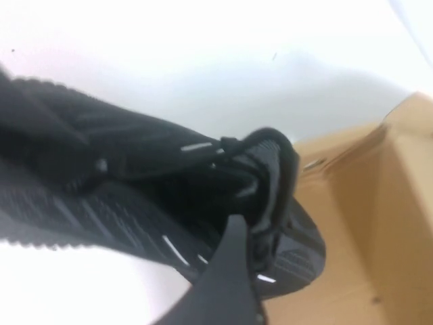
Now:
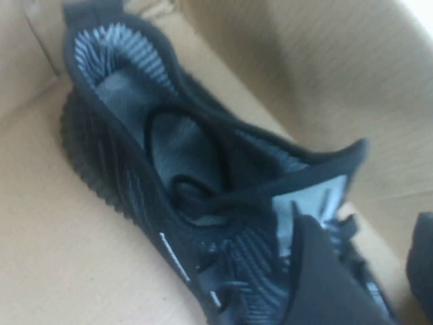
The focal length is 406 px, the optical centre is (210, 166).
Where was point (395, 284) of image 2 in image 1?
out of view
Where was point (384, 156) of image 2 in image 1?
out of view
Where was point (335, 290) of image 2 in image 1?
on the gripper
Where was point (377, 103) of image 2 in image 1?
out of view
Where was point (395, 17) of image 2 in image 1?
out of view
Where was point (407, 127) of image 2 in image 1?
out of view
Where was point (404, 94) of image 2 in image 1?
out of view
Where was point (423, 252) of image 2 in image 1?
on the gripper
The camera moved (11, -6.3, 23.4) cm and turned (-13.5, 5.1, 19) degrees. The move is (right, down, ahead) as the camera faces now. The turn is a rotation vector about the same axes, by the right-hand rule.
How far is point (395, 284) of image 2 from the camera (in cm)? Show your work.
Same point in image 1: out of view, so can't triangulate
Depth ≈ 24.9 cm
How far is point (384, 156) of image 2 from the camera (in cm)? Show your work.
Same point in image 1: out of view, so can't triangulate
Depth ≈ 19.3 cm
